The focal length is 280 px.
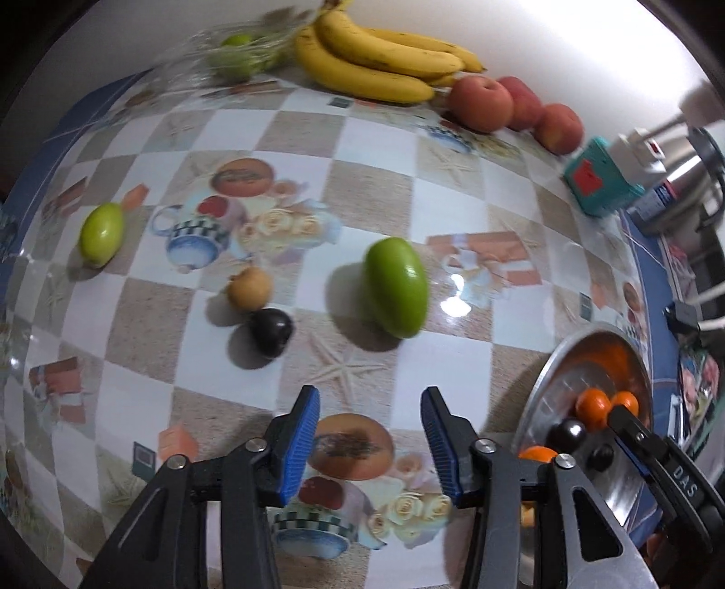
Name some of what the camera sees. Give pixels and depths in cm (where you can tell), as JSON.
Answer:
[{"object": "large green fruit", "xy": [398, 287], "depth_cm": 14.2}, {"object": "smaller green fruit", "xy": [102, 233]}, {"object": "small tan fruit", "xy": [249, 288], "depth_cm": 13.8}, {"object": "dark plum", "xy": [271, 333], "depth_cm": 13.7}]

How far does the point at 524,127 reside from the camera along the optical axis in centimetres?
25.6

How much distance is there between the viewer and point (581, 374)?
0.188m

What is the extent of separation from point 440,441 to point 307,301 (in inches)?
4.38

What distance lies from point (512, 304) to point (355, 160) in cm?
16.6

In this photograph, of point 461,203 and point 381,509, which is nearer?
point 381,509

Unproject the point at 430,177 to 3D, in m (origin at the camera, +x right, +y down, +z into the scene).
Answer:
(0.052, -0.117, 0.206)

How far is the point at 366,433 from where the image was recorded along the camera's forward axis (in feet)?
0.495

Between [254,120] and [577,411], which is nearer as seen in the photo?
[577,411]

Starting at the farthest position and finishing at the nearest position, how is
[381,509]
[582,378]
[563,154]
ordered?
[563,154] > [582,378] > [381,509]

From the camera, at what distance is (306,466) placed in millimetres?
140

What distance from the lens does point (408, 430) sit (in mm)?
155

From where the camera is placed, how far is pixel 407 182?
0.200 meters

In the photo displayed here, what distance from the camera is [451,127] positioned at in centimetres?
23.5

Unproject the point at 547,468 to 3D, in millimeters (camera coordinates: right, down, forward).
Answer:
(57, 48, 65)

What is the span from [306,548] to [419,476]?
0.085 metres

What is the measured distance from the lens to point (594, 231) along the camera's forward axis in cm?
24.6

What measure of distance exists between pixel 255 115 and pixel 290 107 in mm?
35
